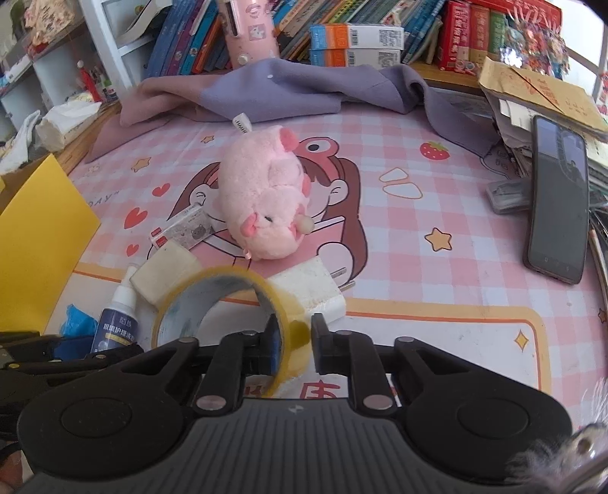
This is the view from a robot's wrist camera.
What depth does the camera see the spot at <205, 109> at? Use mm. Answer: 388 millimeters
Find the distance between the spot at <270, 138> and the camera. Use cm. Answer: 20.3 centimeters
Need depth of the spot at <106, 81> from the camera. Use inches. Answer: 20.4 inches
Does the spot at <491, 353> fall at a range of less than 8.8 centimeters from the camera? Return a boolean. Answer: false
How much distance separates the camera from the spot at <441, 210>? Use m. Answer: 0.238 meters
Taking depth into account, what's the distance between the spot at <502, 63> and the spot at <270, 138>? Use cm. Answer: 36.5 centimeters
